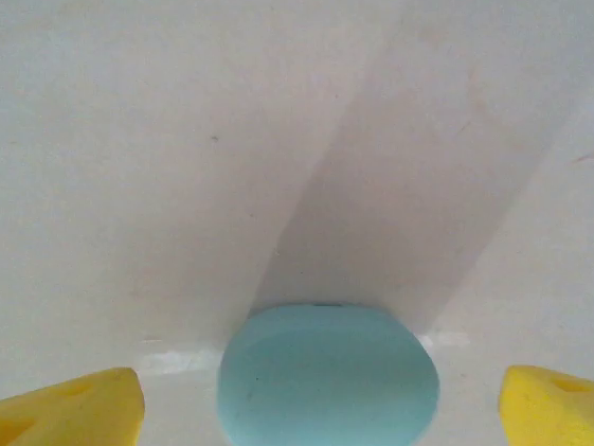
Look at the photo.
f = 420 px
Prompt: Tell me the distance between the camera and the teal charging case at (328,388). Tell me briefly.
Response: About 10.4 cm from the camera.

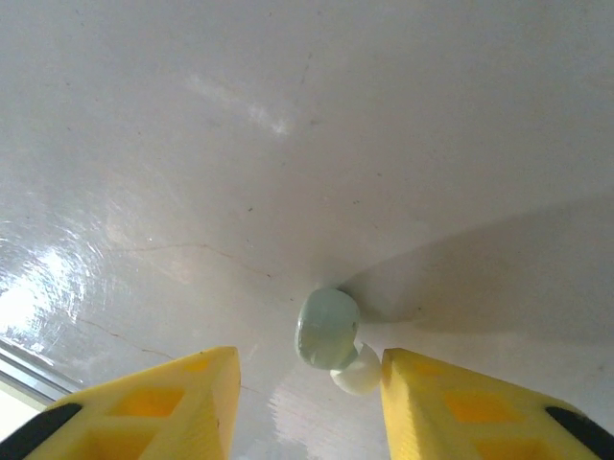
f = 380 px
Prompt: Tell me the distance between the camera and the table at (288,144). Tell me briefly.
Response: About 7.2 cm from the camera.

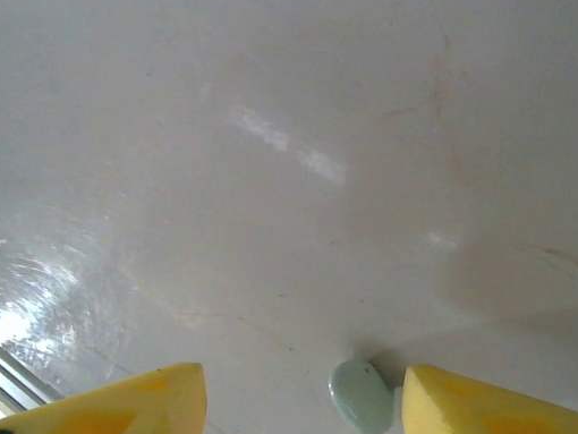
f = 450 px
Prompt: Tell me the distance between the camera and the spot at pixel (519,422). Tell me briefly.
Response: About 6.8 cm from the camera.

